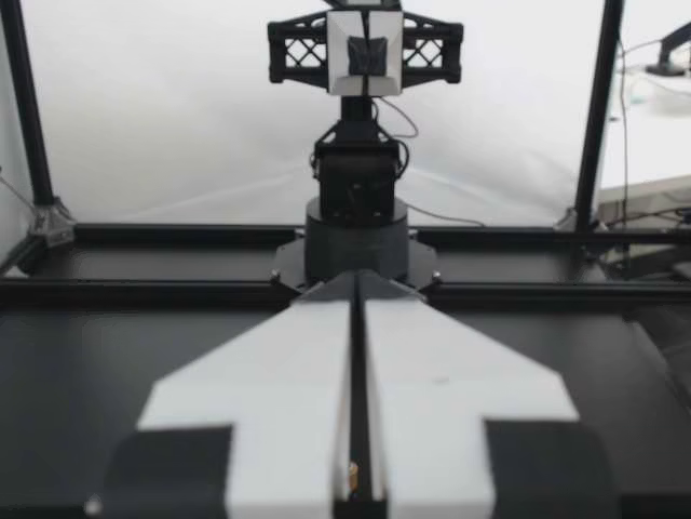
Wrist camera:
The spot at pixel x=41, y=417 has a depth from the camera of 23.9in.
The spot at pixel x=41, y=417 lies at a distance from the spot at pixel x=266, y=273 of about 12.4in.
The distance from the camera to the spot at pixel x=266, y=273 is 33.3in.
